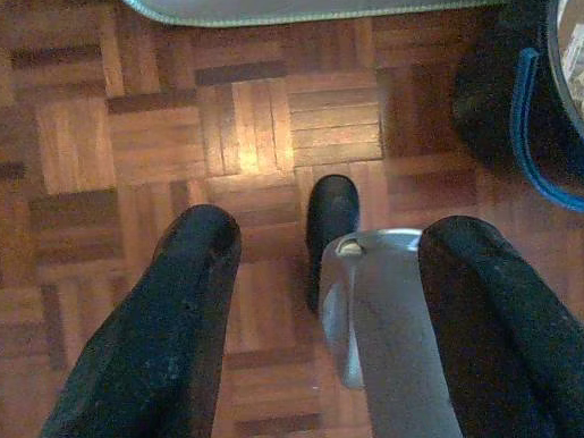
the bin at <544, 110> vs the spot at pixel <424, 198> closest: the bin at <544, 110>
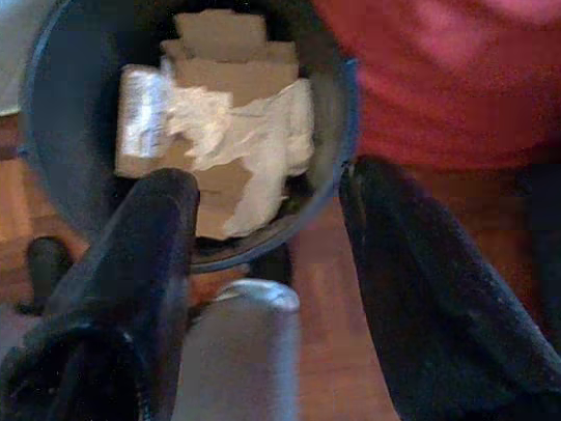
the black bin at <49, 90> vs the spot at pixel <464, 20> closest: the spot at pixel <464, 20>
